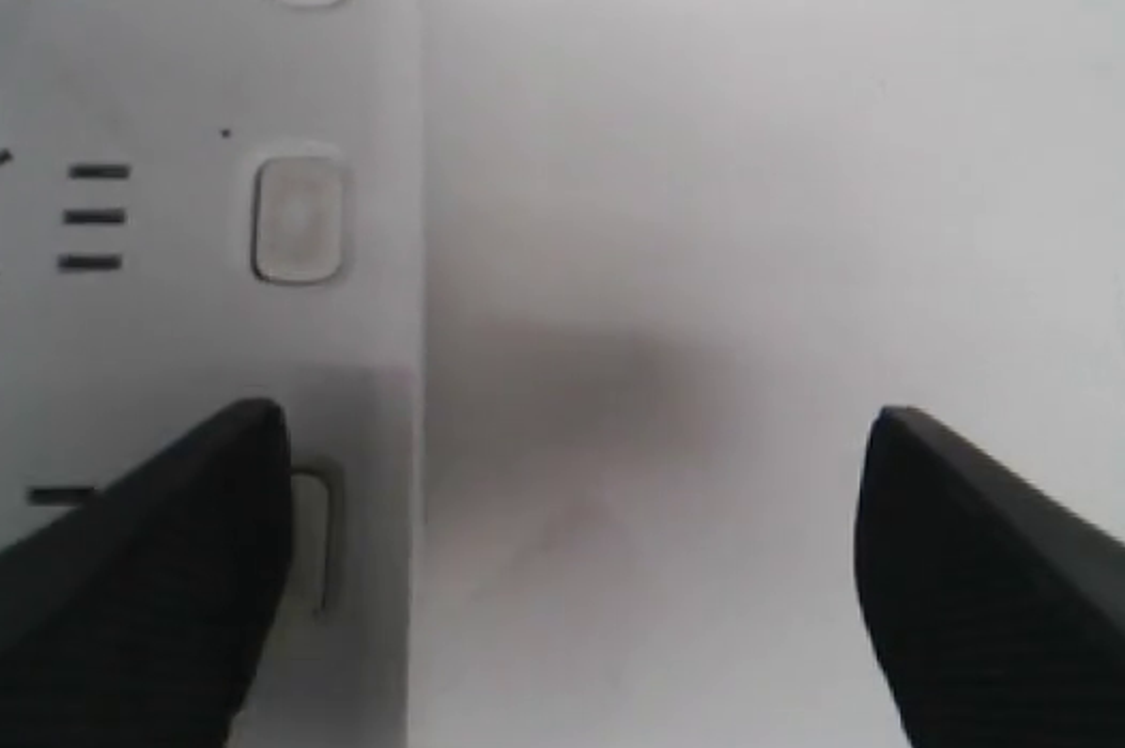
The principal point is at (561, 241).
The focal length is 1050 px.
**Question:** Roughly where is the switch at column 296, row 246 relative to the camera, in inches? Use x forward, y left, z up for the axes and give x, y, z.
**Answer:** [5.3, 1.3, 0.0]

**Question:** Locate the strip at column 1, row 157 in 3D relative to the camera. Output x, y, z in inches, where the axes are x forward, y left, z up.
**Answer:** [5.2, 2.8, 0.4]

